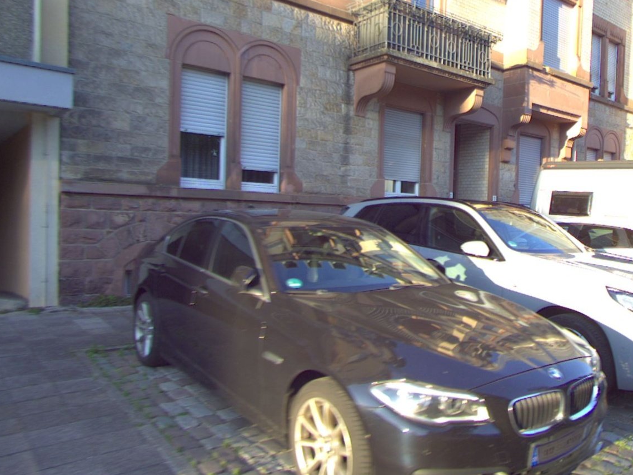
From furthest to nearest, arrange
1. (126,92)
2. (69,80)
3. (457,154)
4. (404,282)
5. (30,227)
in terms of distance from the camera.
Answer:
(457,154) → (126,92) → (30,227) → (69,80) → (404,282)

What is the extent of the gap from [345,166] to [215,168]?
92.6 inches

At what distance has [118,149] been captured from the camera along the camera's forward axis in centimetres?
813

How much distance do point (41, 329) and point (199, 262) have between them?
115 inches

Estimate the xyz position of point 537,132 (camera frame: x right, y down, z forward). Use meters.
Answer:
(5.78, -2.64, 13.84)

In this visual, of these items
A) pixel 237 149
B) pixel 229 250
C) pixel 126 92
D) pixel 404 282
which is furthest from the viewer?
pixel 237 149

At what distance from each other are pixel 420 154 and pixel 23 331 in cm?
800

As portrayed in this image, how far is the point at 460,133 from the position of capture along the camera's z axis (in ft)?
45.0

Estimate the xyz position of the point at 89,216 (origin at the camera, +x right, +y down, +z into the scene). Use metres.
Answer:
(-3.04, -0.28, 7.87)

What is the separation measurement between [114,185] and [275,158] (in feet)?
9.16

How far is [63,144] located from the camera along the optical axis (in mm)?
7751

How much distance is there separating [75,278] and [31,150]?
167 cm

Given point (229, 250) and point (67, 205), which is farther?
point (67, 205)

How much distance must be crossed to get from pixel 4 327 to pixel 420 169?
800cm

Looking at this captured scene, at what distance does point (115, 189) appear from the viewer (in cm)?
796

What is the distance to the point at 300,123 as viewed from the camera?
9.74 metres

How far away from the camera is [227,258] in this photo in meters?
4.21

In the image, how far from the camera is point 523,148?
13.7 meters

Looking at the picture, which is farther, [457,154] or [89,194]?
[457,154]

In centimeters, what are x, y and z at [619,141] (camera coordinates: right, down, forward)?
(945, -287, 1619)

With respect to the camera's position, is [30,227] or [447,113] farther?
[447,113]

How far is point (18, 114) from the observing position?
778 centimetres

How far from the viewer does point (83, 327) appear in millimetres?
6572
